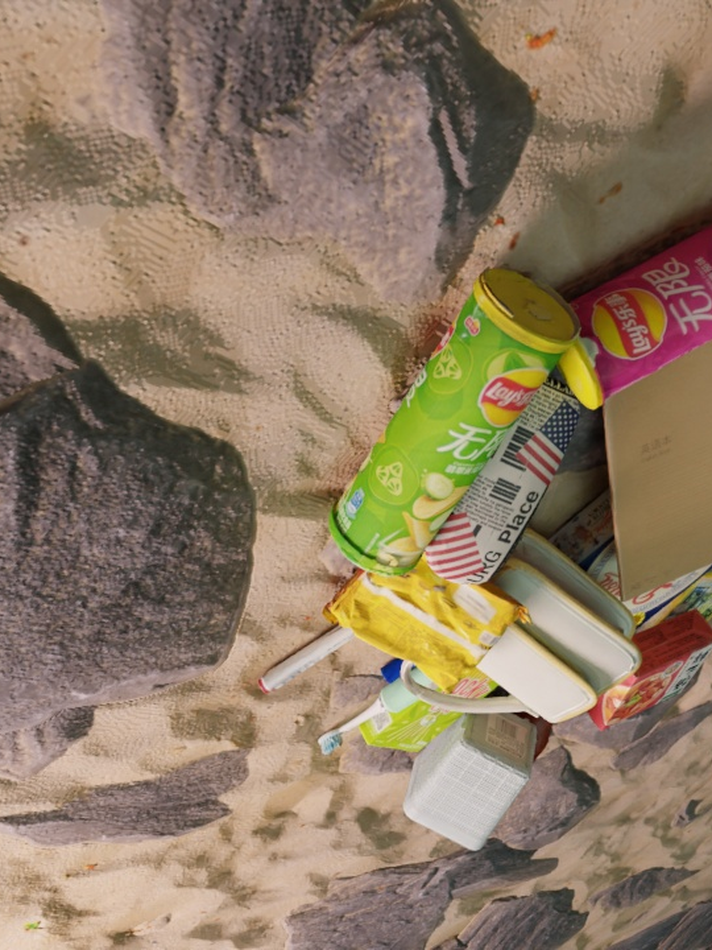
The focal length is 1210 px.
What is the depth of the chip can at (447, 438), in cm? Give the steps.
Opposite edges: (556, 294), (378, 574)
True size parallel to the image plane ≈ 21.4 cm
Size in pixels = sqrt((556 - 378)^2 + (574 - 294)^2) = 332 px
Depth = focal length * true size / size in pixels = 1210 * 21.4 / 332 = 78.0 cm
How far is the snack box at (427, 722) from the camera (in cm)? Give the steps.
Opposite edges: (360, 732), (495, 688)
True size parallel to the image plane ≈ 13.1 cm
Size in pixels = sqrt((495 - 360)^2 + (732 - 688)^2) = 142 px
Depth = focal length * true size / size in pixels = 1210 * 13.1 / 142 = 111.6 cm
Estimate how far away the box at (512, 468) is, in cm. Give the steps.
Opposite edges: (574, 398), (446, 580)
True size parallel to the image plane ≈ 15.7 cm
Size in pixels = sqrt((574 - 446)^2 + (580 - 398)^2) = 223 px
Depth = focal length * true size / size in pixels = 1210 * 15.7 / 223 = 85.2 cm
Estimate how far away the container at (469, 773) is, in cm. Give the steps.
Opposite edges: (520, 715), (453, 842)
True size parallel to the image plane ≈ 14.0 cm
Size in pixels = sqrt((520 - 453)^2 + (842 - 715)^2) = 144 px
Depth = focal length * true size / size in pixels = 1210 * 14.0 / 144 = 117.6 cm
